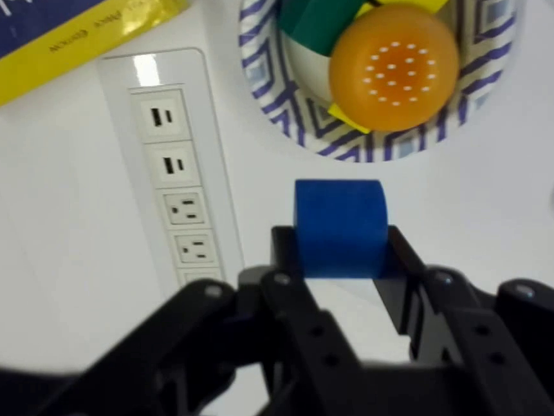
- distance camera to the outlet strip at <174, 172> (inches): 13.8
- more distant: point <46, 384> or point <338, 73>: point <46, 384>
- viewer distance to point <505, 39> (inches): 10.2
- further back: point <260, 258> or point <213, 17>: point <260, 258>
- lens-to-point <477, 193> distance (inches): 13.5
- depth of point <182, 148> (inches): 13.4
